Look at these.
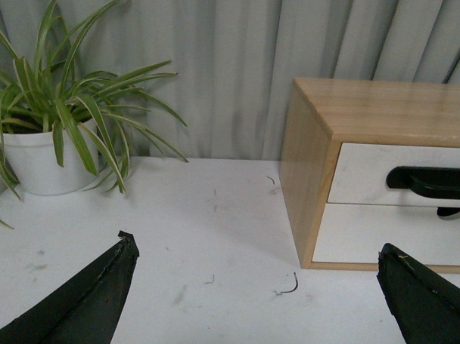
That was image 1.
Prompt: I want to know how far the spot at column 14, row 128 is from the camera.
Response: 493 mm

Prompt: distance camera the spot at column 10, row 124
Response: 488 mm

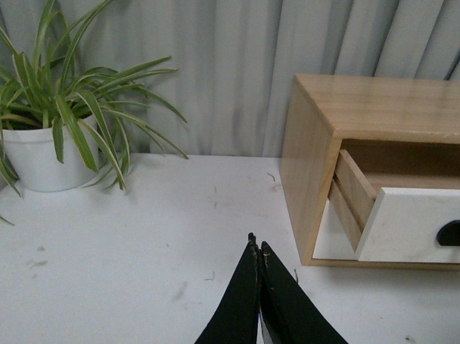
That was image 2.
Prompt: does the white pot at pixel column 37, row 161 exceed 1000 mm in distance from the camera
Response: no

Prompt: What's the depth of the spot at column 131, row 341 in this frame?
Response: 320 mm

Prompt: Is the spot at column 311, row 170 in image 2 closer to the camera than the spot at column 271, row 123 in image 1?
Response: yes

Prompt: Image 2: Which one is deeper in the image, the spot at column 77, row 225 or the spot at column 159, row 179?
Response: the spot at column 159, row 179

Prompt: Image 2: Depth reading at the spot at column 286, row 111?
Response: 625 mm

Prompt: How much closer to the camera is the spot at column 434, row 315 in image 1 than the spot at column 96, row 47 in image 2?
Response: 494 mm

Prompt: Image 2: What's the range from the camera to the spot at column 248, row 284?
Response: 75 mm

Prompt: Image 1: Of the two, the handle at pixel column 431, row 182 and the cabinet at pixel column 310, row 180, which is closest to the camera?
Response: the handle

